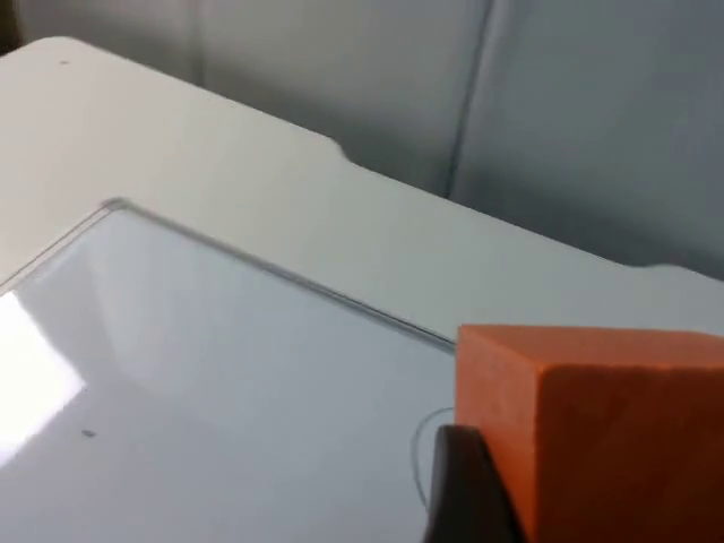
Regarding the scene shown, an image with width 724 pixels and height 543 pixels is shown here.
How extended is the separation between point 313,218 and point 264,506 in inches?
13.06

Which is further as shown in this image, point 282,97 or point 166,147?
point 282,97

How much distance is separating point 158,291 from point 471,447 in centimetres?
58.3

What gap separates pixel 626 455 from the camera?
95 millimetres

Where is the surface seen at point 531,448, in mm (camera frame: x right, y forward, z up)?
(23, 95, -22)

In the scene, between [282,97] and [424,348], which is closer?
[424,348]

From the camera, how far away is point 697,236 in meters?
0.721

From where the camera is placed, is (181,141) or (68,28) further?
(68,28)

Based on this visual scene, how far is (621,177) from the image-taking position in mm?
722

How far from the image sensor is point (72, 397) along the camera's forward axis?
0.562 meters

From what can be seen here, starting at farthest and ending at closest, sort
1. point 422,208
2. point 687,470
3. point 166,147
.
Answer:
point 166,147 → point 422,208 → point 687,470

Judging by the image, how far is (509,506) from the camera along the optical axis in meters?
0.091

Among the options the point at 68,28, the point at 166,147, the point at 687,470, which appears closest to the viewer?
the point at 687,470

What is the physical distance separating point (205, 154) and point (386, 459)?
448 millimetres

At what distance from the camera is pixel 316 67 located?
2.789 feet

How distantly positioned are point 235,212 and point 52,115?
0.294 meters

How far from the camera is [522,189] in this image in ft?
2.611

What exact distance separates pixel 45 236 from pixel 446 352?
1.364 ft

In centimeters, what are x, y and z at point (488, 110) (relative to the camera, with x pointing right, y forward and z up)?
(13.9, 75.6, 19.8)

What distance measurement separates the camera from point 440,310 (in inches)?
25.78

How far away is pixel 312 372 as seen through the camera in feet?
1.939

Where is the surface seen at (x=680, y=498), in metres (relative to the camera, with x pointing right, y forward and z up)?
(0.044, 0.096, -0.029)

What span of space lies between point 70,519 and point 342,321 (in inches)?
10.65
